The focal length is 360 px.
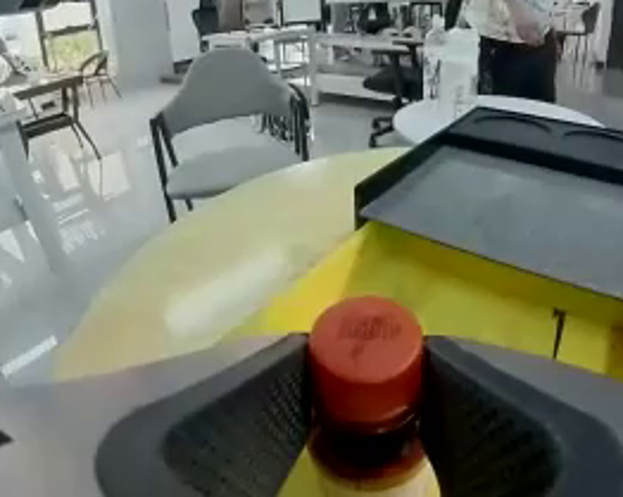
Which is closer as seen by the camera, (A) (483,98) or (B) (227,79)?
(A) (483,98)

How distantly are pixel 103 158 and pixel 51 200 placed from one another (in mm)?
697

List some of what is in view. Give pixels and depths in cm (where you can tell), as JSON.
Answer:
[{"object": "bottle", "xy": [372, 438]}, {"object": "yellow box", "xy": [498, 296], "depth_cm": 22.5}]

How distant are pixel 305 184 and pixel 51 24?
6.60 meters

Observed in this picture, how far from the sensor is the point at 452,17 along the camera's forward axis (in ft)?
5.62

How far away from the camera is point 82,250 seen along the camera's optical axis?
182.6 centimetres

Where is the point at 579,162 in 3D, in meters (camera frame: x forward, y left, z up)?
(0.242, -0.220, 0.062)

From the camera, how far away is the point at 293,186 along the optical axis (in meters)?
0.41

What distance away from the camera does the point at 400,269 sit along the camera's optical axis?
25.6 cm

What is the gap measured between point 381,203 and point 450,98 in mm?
495

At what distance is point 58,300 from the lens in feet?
5.05

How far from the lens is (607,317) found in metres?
0.18

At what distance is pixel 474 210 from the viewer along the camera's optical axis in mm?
229

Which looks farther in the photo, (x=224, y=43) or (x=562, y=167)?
(x=224, y=43)

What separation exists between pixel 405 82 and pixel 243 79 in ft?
3.81

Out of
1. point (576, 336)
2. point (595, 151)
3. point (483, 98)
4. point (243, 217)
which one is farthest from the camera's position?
point (483, 98)

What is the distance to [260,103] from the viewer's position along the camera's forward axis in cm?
130.6

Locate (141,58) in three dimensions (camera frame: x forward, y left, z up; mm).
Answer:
(5168, 2879, 2938)
